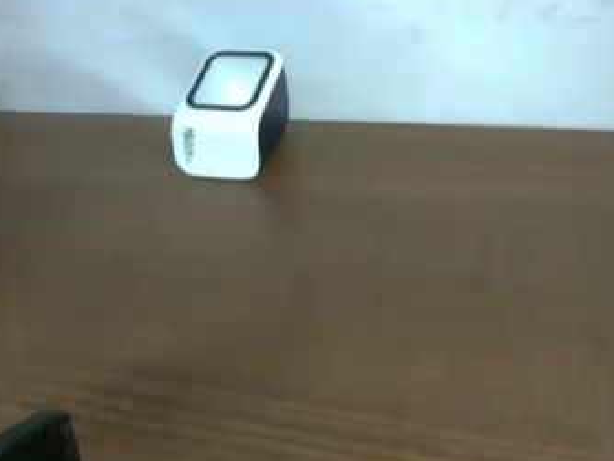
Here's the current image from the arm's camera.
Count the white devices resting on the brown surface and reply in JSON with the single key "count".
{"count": 1}
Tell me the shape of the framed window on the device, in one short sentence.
It is roughly square with rounded corners.
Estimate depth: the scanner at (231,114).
The image puts the scanner at (231,114) at a depth of 56.4 centimetres.
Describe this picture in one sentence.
A small white and black device with a dark-framed, pale window on top sits near the far edge of a brown, wood-look surface, with a pale background behind it and a dark piece showing in the bottom-left corner.
